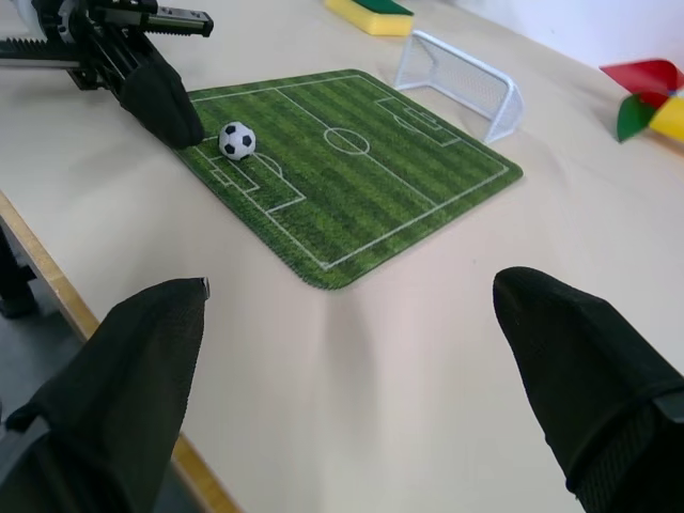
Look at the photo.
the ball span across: 2.2 centimetres.
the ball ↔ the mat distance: 9.1 centimetres.
